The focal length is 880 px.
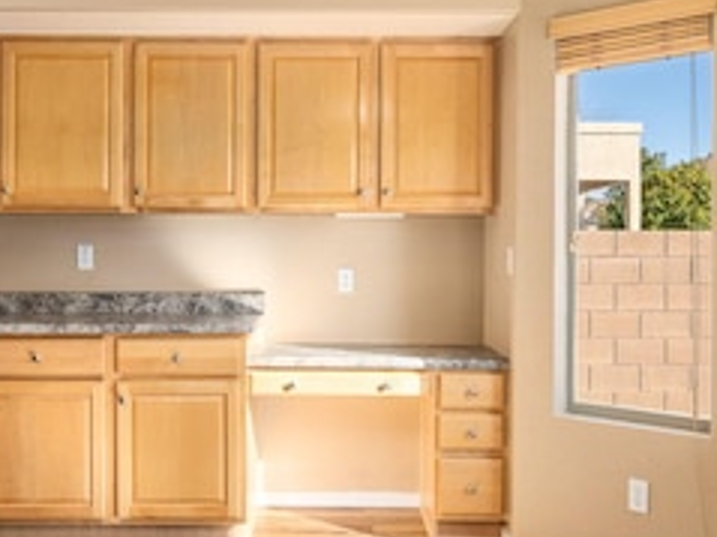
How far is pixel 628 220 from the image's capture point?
3.32m

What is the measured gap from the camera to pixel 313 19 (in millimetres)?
3563

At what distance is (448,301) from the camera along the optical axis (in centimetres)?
422

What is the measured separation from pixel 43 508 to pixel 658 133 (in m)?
2.82

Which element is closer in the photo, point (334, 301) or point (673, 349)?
point (673, 349)

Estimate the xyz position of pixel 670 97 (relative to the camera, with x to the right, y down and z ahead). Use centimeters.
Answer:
(113, -62, 320)

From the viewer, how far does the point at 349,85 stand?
377 cm

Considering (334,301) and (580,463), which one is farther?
(334,301)

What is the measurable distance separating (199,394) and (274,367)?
323mm

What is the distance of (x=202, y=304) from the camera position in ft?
13.6

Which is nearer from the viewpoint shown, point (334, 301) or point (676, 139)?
point (676, 139)

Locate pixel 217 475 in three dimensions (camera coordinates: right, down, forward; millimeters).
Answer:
(-576, 836, 3620)

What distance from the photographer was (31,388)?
359cm

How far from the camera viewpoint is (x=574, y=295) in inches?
135

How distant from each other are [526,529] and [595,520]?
1.01 ft

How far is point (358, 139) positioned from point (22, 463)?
6.31 ft

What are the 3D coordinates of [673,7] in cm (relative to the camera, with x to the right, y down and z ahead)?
(108, -90, 301)

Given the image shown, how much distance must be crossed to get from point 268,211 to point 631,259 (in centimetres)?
152

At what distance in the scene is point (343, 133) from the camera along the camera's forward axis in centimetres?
378

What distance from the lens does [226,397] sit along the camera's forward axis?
3.62 metres

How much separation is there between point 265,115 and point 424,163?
0.71 metres
